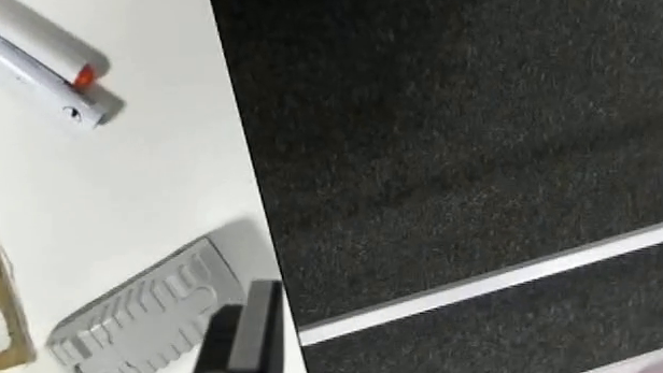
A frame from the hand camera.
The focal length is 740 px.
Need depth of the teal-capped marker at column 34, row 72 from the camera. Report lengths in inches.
19.7 in
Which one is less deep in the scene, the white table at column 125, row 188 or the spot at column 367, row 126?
The white table at column 125, row 188
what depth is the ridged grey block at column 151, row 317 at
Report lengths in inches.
19.8 in
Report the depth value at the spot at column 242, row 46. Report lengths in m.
1.258 m
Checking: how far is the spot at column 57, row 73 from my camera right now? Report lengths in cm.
50.6 cm
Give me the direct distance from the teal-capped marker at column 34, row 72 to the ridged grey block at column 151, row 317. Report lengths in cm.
18.2 cm
